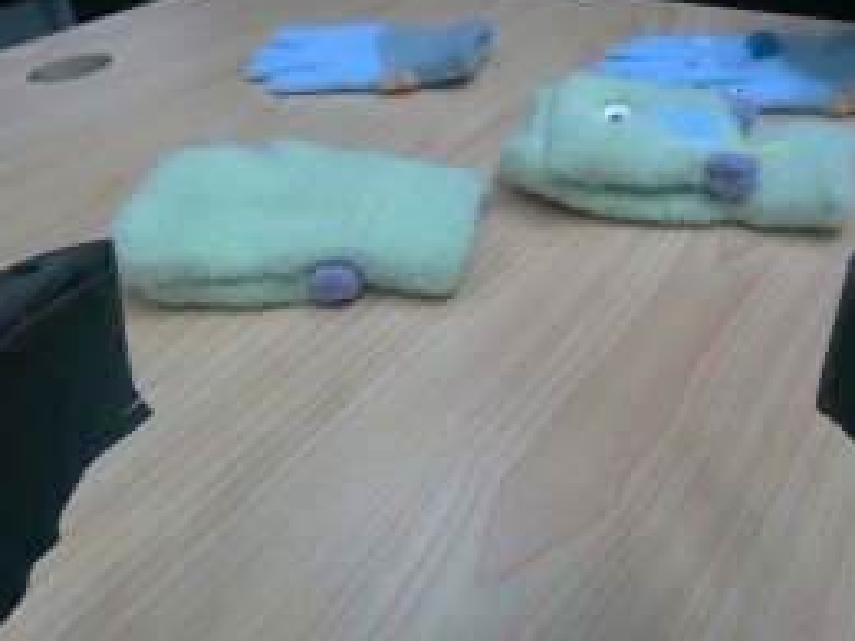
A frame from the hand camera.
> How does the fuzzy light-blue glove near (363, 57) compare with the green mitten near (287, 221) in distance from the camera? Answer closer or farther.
farther
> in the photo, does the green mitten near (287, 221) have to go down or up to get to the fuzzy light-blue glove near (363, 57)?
up
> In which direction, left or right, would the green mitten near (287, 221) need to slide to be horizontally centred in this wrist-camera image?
right
